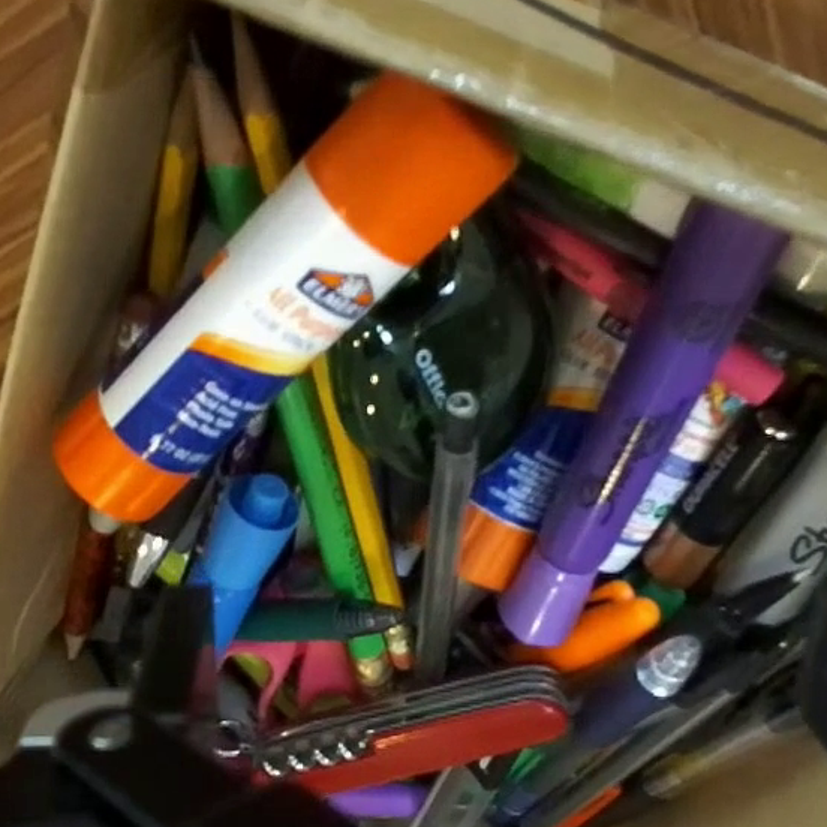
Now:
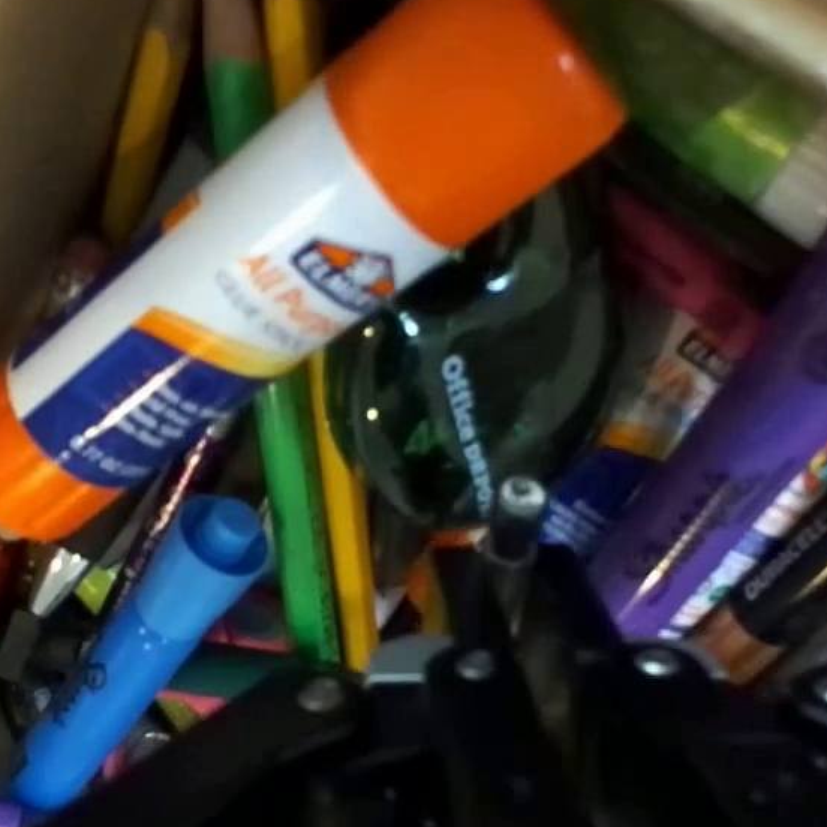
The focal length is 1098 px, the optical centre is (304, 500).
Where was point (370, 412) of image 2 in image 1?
[369, 405]
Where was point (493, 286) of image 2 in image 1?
[444, 292]
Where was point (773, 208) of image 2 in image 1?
[641, 214]
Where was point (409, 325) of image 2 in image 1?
[385, 335]
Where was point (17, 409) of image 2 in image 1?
[109, 421]
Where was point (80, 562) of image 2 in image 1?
[161, 544]
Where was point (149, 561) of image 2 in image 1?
[210, 531]
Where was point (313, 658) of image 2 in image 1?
[351, 598]
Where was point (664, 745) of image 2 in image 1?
on the gripper
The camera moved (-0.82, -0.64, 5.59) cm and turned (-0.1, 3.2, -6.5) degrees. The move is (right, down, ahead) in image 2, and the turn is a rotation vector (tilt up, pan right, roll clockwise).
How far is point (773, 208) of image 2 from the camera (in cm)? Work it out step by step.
In image 1: (641, 214)
Lens distortion: small
Corrected for the turn = (641, 214) rotated by (0.1, -3.2, 6.5) degrees = (605, 253)
Disparity in x = 605 − 773 = -168 px
Pixels from centre = 605 − 304 = 301 px
Depth = (focal length × move right − pixels from centre × move ahead) / disparity = (1098 × (-0.82) − 301 × 5.59) / (-168) = (-900.36 − 1682.59) / (-168) = -2582.95 / (-168) = 15.4 cm
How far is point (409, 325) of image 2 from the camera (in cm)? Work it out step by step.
In image 1: (385, 335)
Lens distortion: small
Corrected for the turn = (385, 335) rotated by (0.1, -3.2, 6.5) degrees = (342, 340)
Disparity in x = 342 − 409 = -67 px
Pixels from centre = 342 − 304 = 38 px
Depth = (focal length × move right − pixels from centre × move ahead) / disparity = (1098 × (-0.82) − 38 × 5.59) / (-67) = (-900.36 − 212.42) / (-67) = -1112.78 / (-67) = 16.6 cm
